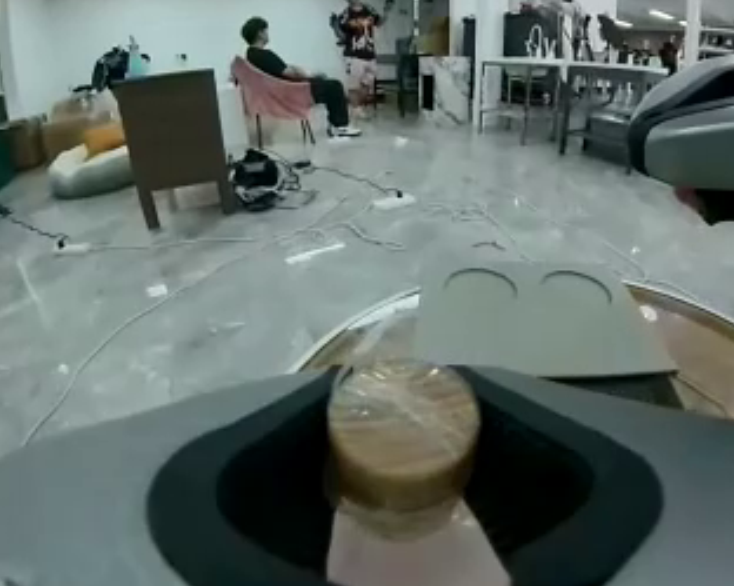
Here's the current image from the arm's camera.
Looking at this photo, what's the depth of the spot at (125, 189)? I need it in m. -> 2.249
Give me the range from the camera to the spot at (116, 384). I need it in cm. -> 90.2
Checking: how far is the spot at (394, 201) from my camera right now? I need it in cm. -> 185.5
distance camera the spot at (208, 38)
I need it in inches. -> 174.2
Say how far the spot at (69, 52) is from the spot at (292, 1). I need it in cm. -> 373.8
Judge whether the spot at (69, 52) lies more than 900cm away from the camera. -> No
